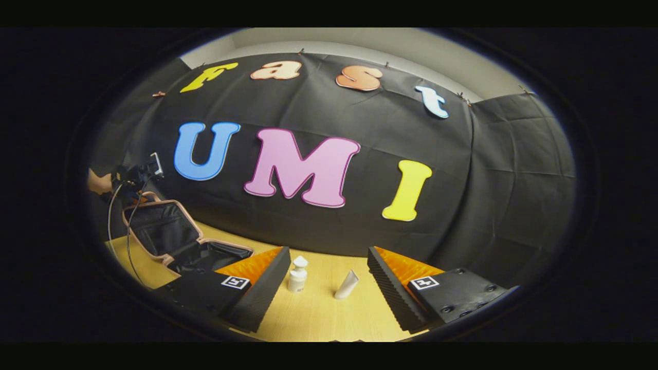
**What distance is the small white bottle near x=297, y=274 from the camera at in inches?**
14.4 inches

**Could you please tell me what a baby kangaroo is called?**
A joey.

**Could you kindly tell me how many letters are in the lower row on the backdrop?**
There are three letters in the lower row.

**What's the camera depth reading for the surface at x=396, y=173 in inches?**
21.2 inches

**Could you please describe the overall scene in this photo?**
A fisheye view shows a light wooden table in front of a black cloth decorated with large colorful letters. An open case and a few small white items are on the table. Dark gripper jaws with orange parts reach in from the bottom of the view.

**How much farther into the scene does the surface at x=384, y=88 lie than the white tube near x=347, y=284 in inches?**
3.2 inches

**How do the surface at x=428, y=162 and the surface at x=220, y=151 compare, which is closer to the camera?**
The surface at x=220, y=151

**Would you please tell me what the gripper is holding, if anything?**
Nothing; it is open.

